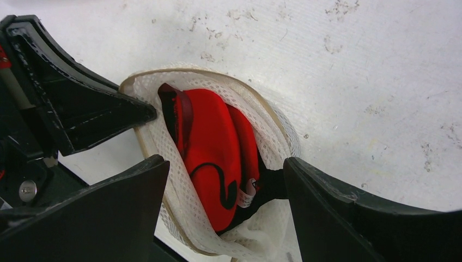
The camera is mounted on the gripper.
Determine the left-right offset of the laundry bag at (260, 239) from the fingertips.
2.9 cm right

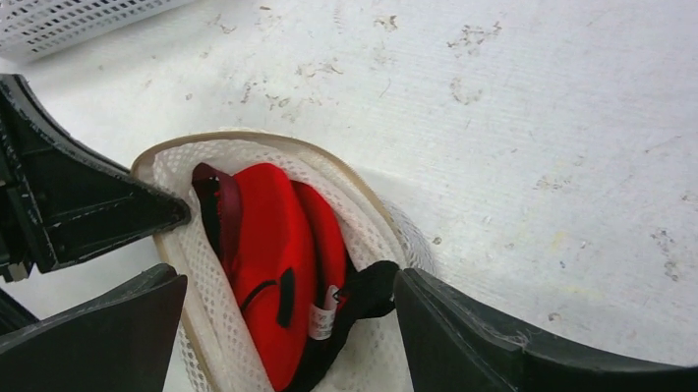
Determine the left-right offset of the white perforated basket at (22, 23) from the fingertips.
27.1 cm left

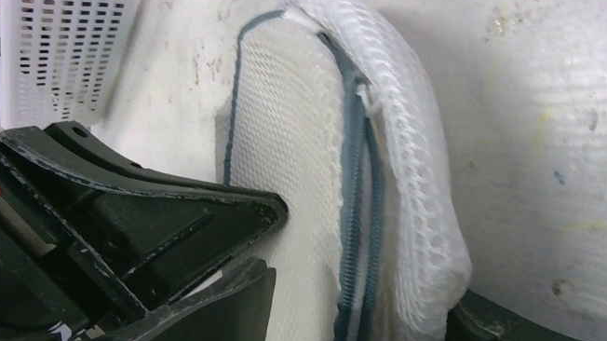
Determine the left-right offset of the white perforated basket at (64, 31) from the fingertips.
25.2 cm left

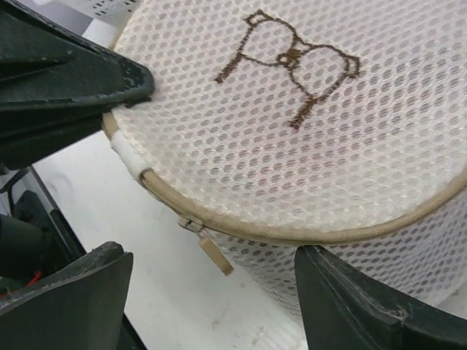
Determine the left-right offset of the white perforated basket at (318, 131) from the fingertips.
4.0 cm right

